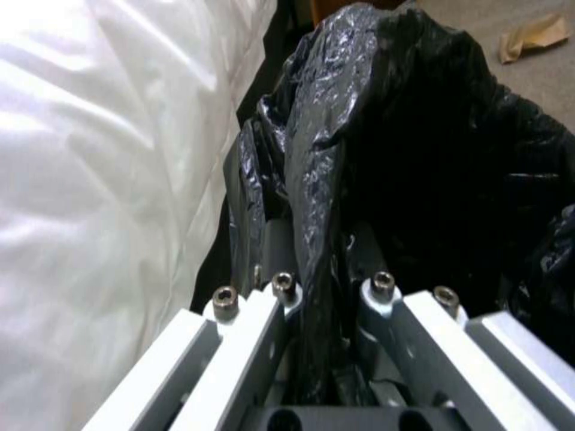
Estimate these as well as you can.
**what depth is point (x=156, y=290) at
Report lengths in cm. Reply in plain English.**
That's 25 cm.

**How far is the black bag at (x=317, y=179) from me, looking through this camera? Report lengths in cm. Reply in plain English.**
Approximately 9 cm.

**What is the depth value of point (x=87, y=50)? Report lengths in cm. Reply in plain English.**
Maybe 21 cm.

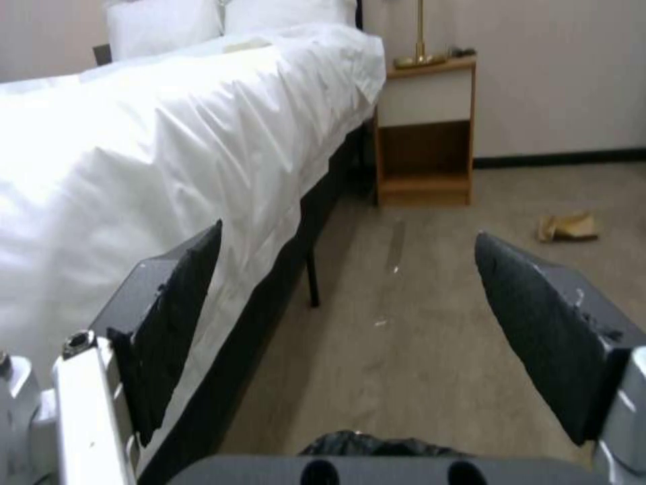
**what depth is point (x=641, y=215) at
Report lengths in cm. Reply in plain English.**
That's 115 cm.

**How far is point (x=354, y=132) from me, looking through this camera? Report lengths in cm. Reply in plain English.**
Approximately 143 cm.

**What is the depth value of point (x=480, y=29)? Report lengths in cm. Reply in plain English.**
Maybe 151 cm.

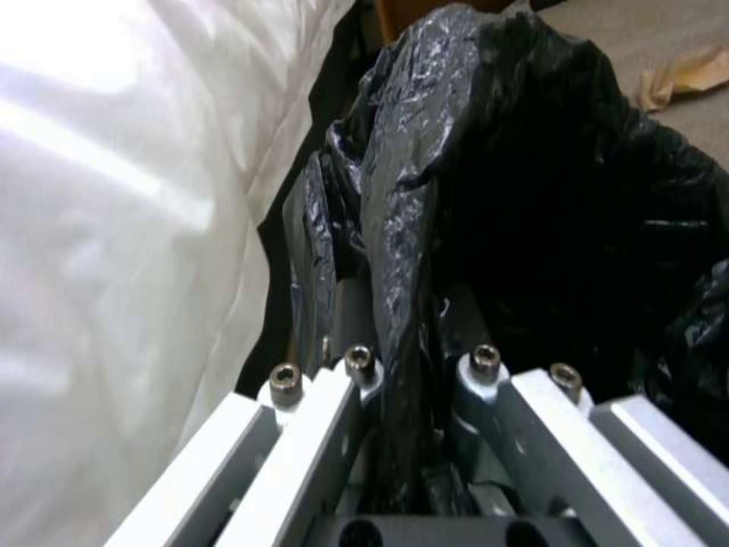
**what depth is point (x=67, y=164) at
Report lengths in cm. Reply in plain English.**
That's 18 cm.

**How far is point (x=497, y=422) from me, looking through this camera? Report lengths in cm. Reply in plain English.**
Approximately 8 cm.

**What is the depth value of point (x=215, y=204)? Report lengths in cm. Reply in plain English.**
Maybe 26 cm.

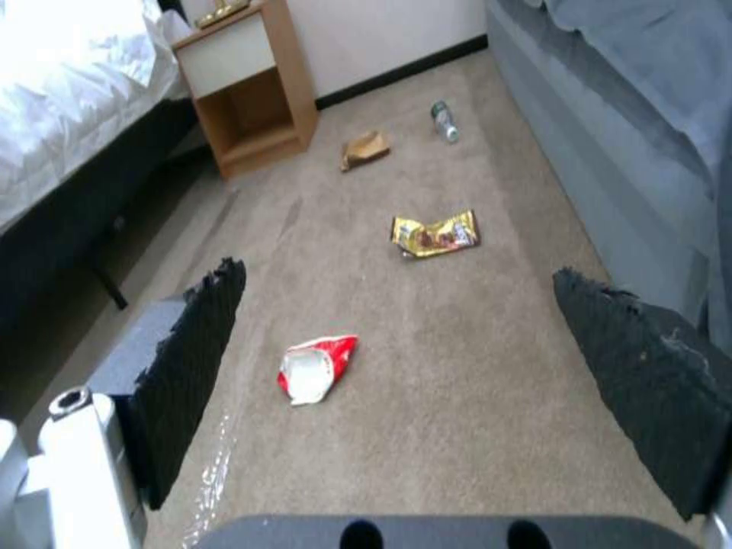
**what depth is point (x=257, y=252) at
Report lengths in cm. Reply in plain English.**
That's 112 cm.

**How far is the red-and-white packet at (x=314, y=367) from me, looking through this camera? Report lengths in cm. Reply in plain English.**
Approximately 70 cm.

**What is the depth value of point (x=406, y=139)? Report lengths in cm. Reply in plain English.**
Maybe 132 cm.

